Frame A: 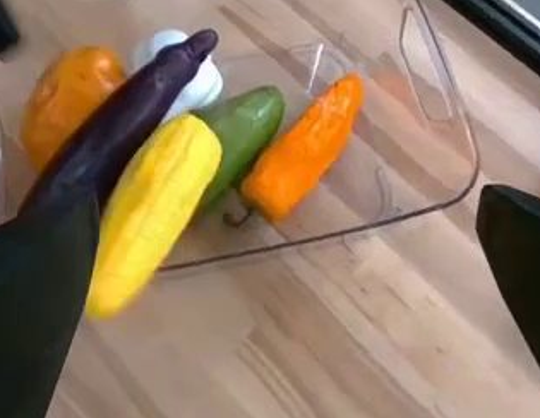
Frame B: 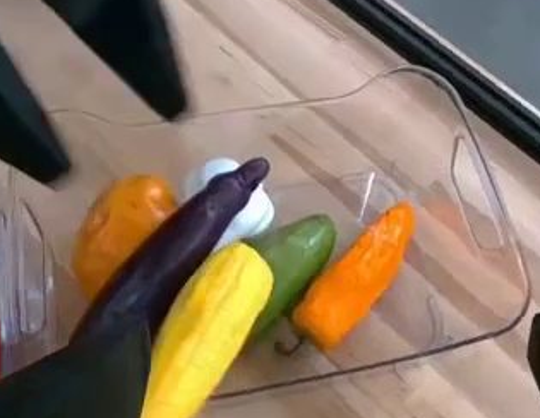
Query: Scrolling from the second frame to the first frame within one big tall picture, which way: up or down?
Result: down
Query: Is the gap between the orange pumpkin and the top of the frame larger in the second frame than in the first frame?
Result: yes
